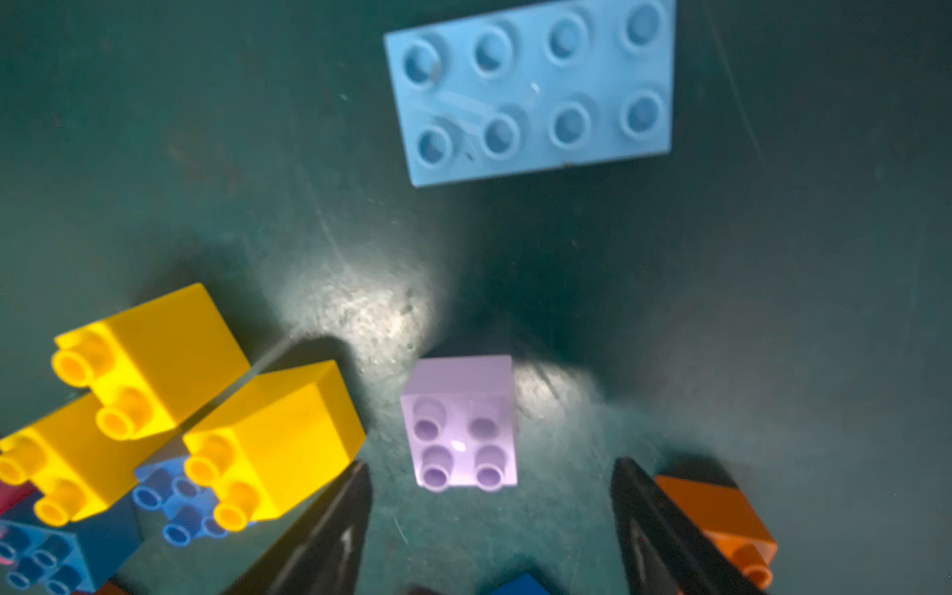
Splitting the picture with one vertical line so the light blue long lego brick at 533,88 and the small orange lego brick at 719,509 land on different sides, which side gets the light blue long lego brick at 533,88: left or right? Left
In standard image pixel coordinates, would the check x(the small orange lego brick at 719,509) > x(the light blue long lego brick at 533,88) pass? Yes
